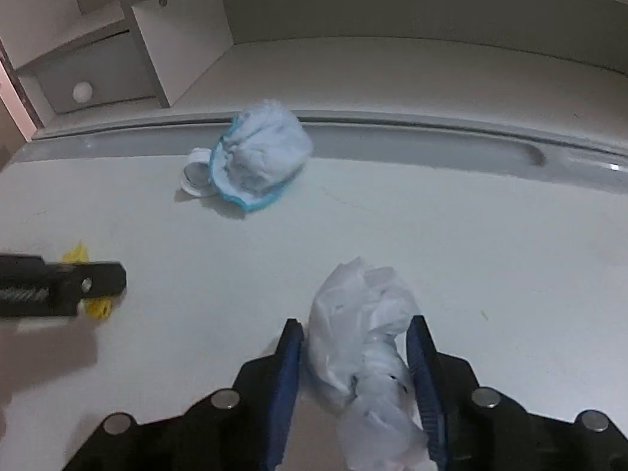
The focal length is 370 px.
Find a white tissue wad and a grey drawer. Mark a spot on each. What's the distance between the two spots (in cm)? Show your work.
White tissue wad: pixel (361, 307), depth ≈ 11.4 cm
Grey drawer: pixel (112, 66), depth ≈ 28.7 cm
Gap across the image ≈ 32.4 cm
Depth gap = 28.7 - 11.4 = 17.3 cm
Straight-line distance = sqrt(gap across the image^2 + depth gap^2) = sqrt(32.4^2 + 17.3^2) = 36.7 cm
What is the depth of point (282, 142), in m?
0.20
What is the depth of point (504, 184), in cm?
21.0
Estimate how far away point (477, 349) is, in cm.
15.3
